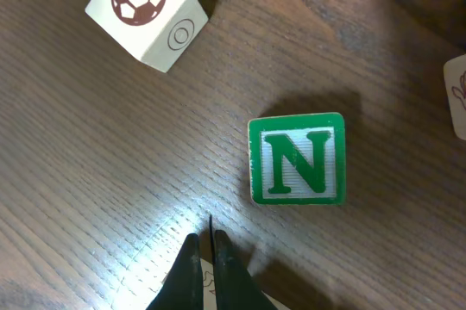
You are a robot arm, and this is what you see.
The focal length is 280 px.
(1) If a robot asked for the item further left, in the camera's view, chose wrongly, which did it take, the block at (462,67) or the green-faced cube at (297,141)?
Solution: The block
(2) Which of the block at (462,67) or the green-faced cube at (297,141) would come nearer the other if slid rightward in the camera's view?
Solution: The green-faced cube
